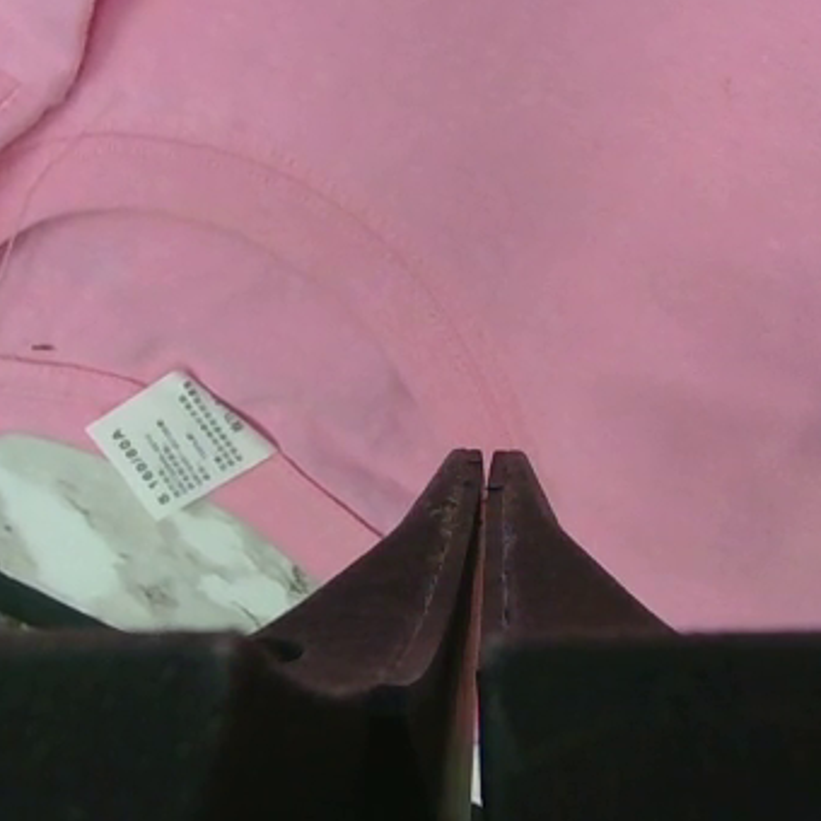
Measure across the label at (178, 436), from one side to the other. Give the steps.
Actual size ≈ 3.0 cm
Edges: (147, 390), (213, 488)
Apparent size = √((213 − 147)² + (488 − 390)²) = 118 px
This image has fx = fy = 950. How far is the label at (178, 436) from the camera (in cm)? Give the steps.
Distance from the camera = focal length × actual size ÷ apparent size = 950 × 3.0 ÷ 118 = 24.2 cm
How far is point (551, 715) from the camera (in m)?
0.032
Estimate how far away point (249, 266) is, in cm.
22.0
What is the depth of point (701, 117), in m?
0.185
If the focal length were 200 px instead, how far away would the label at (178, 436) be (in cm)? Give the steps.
Distance from the camera = focal length × actual size ÷ apparent size = 200 × 3.0 ÷ 118 = 5.1 cm
